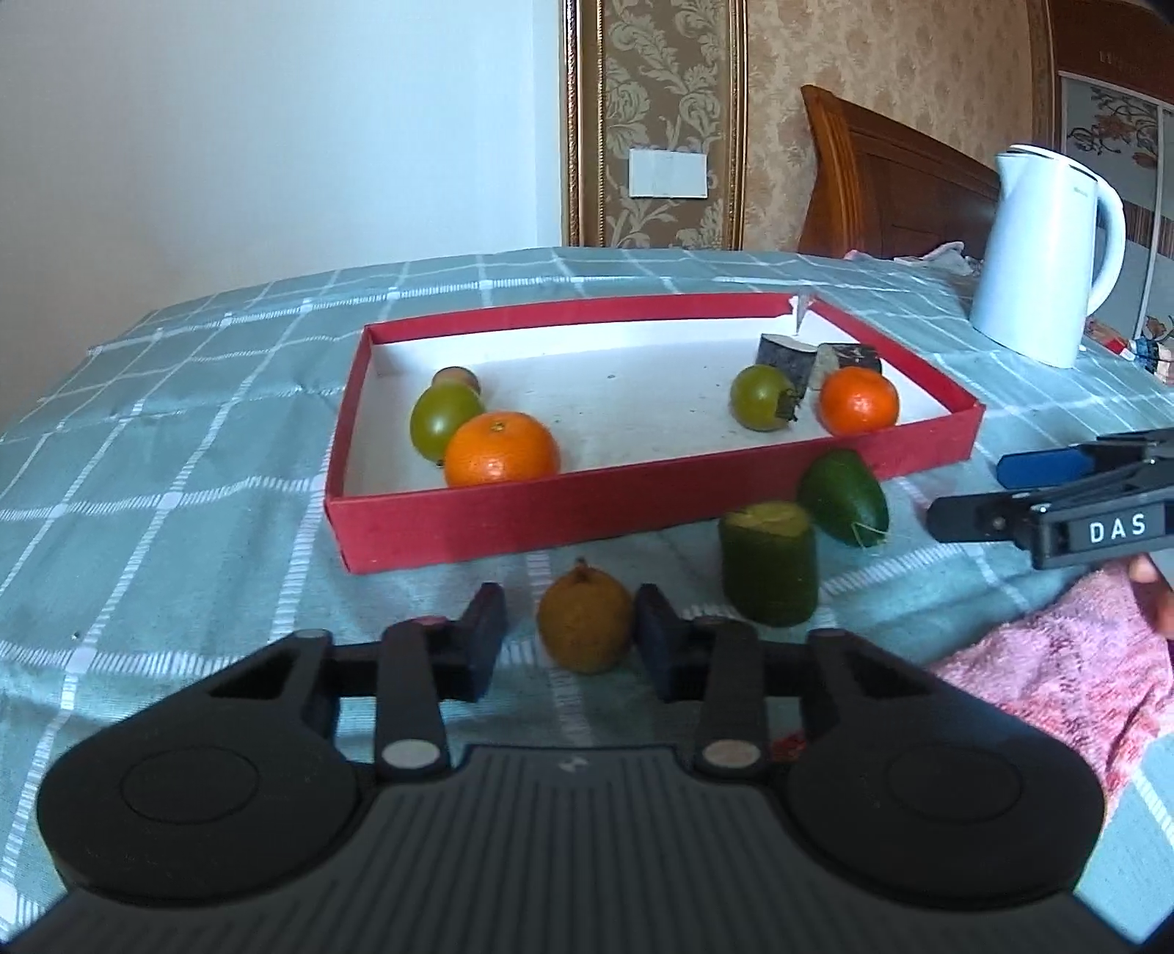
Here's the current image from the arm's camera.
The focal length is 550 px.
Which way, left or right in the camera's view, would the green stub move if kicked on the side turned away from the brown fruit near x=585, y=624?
left
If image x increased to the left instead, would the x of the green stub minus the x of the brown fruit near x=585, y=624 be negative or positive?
negative
